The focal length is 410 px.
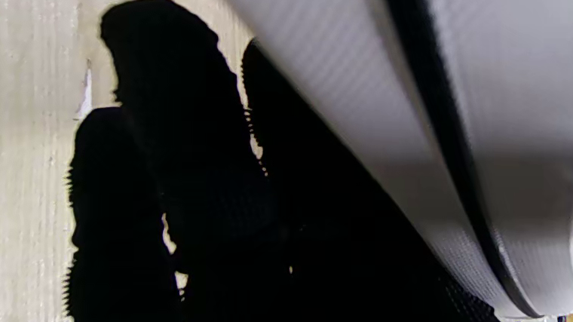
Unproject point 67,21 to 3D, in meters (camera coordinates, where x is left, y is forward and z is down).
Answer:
(0.104, 0.204, -0.067)

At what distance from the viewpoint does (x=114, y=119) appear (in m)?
0.10

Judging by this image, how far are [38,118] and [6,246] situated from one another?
5.4cm

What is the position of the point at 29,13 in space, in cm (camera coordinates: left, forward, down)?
(11.3, 19.1, -6.6)

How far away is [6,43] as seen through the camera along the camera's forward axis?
0.18 meters

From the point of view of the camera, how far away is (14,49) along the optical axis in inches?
7.29

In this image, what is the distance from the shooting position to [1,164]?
0.18m

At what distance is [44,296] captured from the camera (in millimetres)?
193

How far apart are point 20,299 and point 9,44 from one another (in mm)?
105

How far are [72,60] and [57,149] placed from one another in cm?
4.3

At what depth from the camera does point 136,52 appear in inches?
2.87

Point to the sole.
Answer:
(447, 43)

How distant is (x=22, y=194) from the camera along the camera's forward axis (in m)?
0.19

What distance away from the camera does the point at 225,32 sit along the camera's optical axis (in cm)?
30.2

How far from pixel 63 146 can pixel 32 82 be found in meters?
0.03
